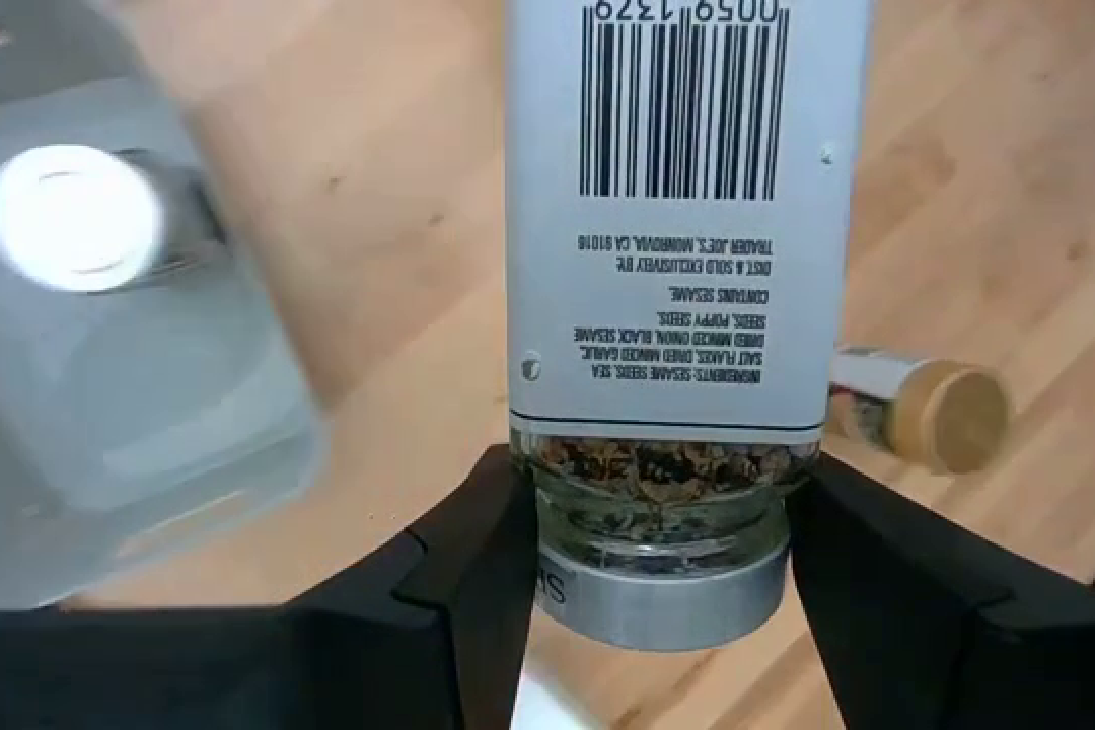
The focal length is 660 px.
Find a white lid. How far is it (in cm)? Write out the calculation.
Location: (74, 215)
Endpoints: (75, 147), (75, 290)
Size in the image = 290 - 147 = 143 px
True size ≈ 4.3 cm
Distance = focal length × true size / size in the image = 660 × 4.3 / 143 = 19.8 cm
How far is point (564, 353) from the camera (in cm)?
8.7
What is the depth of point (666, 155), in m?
0.08
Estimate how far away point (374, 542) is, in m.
0.35
